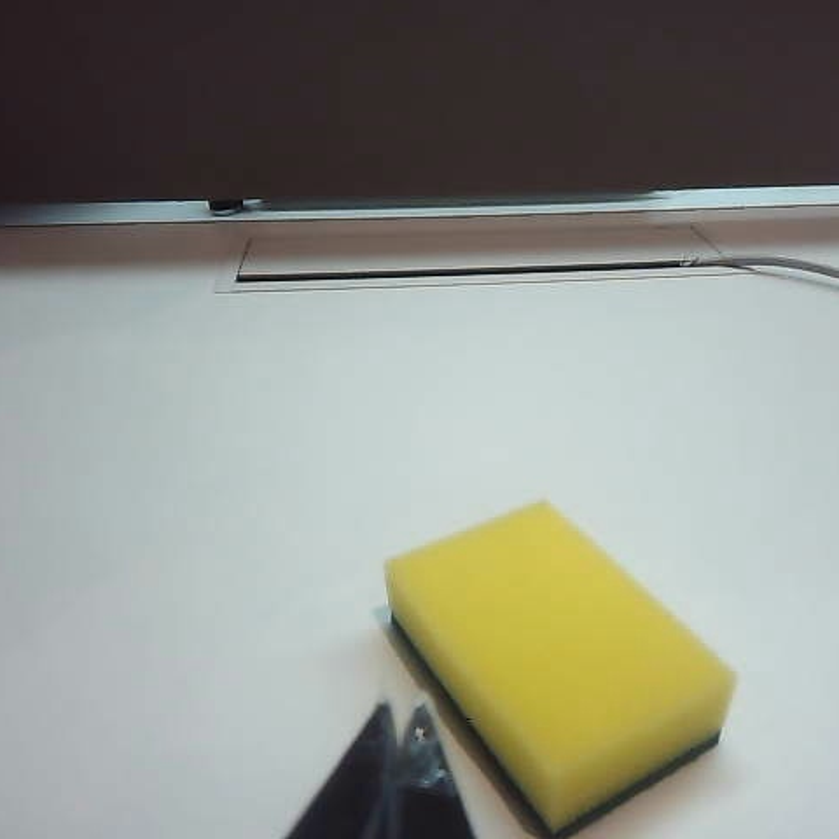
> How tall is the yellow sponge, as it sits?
Its top is 3.2 cm up.
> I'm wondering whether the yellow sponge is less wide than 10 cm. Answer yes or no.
Yes.
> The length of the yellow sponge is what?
It's 10.5 cm long.
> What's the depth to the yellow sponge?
That's 23.9 cm.
